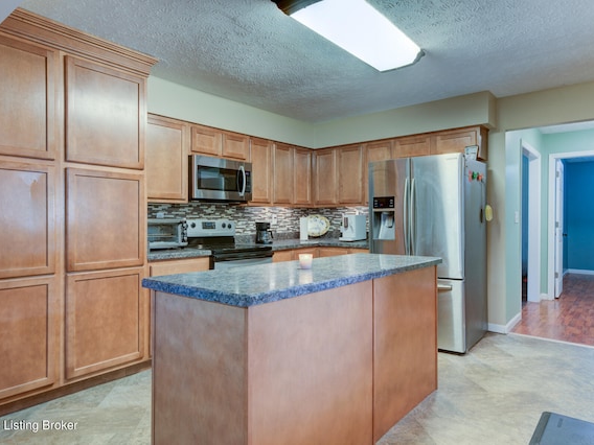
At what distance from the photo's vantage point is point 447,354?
3.55 meters

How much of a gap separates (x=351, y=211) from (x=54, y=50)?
12.6ft

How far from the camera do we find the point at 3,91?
232 cm

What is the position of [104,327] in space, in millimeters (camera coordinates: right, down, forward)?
(-1365, 744, 2774)

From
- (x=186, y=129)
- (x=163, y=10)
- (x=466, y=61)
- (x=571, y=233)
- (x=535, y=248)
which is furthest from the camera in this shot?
(x=571, y=233)

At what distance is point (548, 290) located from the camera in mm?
5730

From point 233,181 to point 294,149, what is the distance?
125 centimetres

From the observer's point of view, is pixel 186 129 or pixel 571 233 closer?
pixel 186 129

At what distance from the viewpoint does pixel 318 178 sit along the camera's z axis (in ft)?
17.5

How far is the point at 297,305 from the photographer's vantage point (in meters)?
1.58

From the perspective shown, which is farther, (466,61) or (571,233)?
(571,233)

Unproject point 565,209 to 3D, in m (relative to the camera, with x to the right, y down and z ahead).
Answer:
(5.74, -0.28, 8.38)

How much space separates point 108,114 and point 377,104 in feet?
9.35

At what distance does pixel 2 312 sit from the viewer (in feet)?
7.59

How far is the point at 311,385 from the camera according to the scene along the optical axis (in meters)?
1.63

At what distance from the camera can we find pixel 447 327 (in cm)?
358

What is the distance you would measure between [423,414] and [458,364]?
1.04 m

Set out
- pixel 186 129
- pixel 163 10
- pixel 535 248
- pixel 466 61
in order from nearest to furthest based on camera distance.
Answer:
pixel 163 10 → pixel 466 61 → pixel 186 129 → pixel 535 248

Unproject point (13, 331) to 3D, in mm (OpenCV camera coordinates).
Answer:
(-1705, 656, 2354)

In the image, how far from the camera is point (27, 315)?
2.42 meters

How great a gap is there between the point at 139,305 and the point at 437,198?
2.72 meters

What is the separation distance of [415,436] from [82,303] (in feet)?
7.43

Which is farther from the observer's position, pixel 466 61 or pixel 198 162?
pixel 198 162
